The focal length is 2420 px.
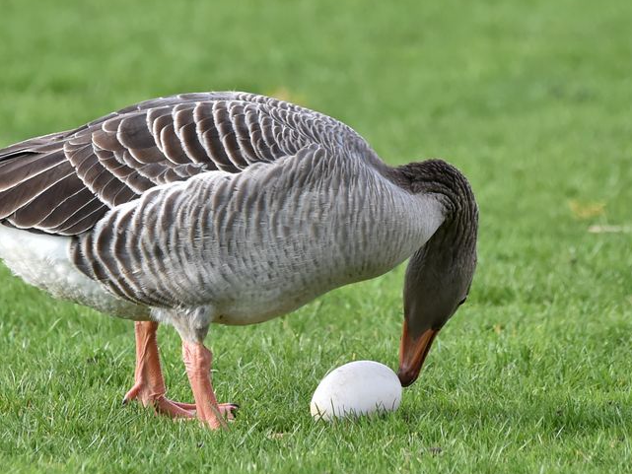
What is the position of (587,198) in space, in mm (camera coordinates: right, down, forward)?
(2426, -344, 21704)

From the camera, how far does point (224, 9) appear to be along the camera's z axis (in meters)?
37.1

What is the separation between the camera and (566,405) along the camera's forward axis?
1306 cm

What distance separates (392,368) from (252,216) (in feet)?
9.24

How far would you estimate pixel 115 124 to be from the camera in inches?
507

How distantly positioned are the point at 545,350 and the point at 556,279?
113 inches

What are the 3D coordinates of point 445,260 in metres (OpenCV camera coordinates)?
(0.71, 0.13, 13.41)

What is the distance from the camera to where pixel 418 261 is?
13503 mm

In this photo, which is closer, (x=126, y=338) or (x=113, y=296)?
(x=113, y=296)

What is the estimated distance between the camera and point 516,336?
15.2 metres

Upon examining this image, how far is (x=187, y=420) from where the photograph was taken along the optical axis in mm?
12575

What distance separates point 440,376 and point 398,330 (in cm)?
176

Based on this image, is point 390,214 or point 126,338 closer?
point 390,214

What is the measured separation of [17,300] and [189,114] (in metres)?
4.22

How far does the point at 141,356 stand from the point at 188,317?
1119mm

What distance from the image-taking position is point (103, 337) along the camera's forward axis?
1545 centimetres

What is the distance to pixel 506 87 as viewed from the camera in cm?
3059

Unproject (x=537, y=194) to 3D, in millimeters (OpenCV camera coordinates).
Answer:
(2014, -385, 22015)

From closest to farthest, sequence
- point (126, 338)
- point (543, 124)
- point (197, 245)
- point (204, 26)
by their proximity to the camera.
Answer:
point (197, 245) → point (126, 338) → point (543, 124) → point (204, 26)

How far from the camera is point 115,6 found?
122 feet

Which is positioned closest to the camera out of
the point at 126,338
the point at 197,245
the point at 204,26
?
the point at 197,245

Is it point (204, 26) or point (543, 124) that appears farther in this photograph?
point (204, 26)

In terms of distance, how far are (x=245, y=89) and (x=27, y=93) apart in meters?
2.73
